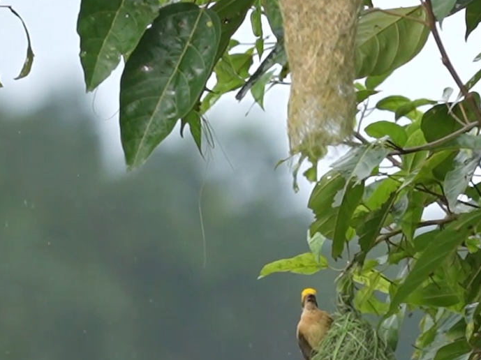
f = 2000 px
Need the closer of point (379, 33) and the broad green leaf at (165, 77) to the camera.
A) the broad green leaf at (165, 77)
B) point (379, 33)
A)
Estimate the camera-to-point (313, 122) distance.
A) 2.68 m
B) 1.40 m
A)
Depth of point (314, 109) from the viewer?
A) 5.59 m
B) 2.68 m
B)
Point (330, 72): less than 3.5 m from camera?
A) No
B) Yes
B)
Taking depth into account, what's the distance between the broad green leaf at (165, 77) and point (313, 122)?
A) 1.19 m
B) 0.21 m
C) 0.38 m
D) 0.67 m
B)
